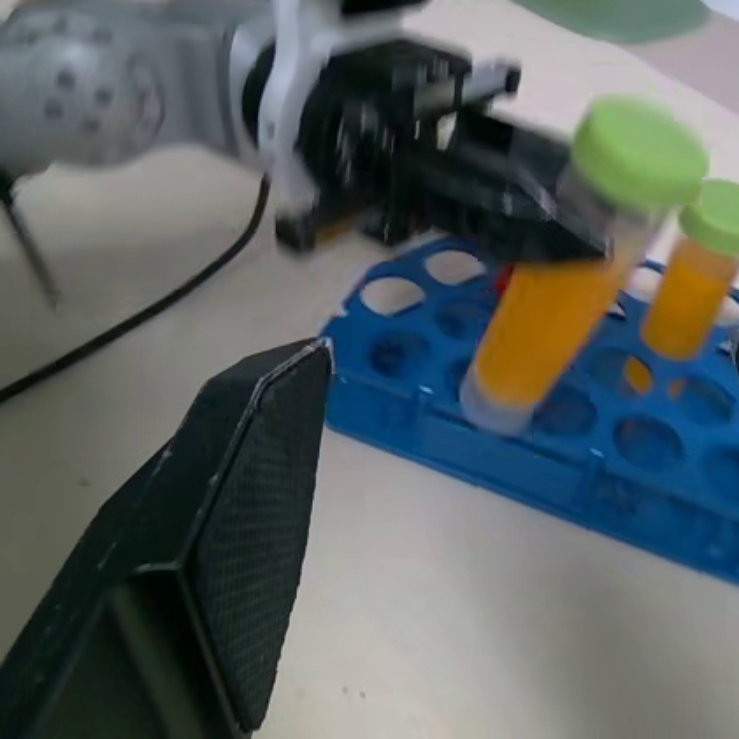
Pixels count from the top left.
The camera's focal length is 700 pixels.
[request] Let's figure out how wide the green cap at (643,160) is.
a: 0.071 metres
b: 0.018 metres
c: 0.036 metres
d: 0.009 metres
[reply] c: 0.036 metres
[request] From where the camera stands, is the blue rack or the green cap at (643,160) closer?
a: the green cap
b: the blue rack
[reply] a: the green cap
